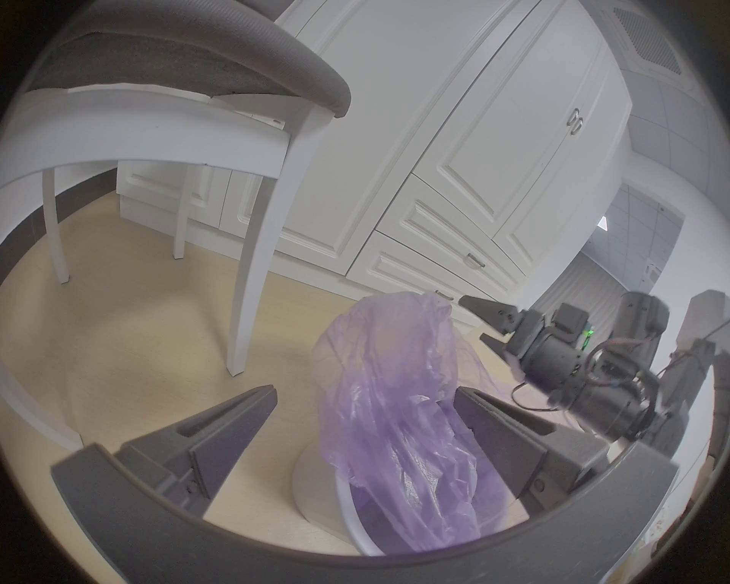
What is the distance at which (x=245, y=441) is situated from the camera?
0.063m

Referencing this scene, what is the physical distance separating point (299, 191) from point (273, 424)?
0.507 metres

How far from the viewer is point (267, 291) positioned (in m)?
0.523

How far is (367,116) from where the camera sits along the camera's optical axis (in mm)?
353

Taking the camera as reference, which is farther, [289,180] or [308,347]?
[308,347]

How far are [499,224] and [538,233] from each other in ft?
0.860

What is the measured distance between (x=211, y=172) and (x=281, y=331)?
0.435m

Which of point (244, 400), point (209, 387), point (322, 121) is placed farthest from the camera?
point (209, 387)

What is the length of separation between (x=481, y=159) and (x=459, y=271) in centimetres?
38.8

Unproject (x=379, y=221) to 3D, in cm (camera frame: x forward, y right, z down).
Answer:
(52.9, 4.1, -19.8)

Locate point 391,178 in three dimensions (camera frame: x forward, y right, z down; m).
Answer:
(0.456, 0.068, -0.291)

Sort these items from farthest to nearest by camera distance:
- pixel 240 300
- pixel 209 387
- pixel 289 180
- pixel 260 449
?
1. pixel 209 387
2. pixel 260 449
3. pixel 240 300
4. pixel 289 180

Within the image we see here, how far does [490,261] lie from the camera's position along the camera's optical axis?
2.241 ft

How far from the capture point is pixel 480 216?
0.559 metres

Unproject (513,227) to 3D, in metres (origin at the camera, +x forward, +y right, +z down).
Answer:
(0.602, 0.553, -0.243)

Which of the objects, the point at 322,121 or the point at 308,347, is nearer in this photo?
the point at 322,121

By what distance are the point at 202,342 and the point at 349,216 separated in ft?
1.494

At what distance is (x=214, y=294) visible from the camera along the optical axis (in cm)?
41.1

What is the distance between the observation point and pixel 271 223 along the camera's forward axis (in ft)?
0.557

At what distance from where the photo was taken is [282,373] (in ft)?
1.225

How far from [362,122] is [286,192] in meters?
0.366

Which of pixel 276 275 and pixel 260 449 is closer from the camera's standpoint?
pixel 260 449

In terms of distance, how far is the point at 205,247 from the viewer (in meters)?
0.486
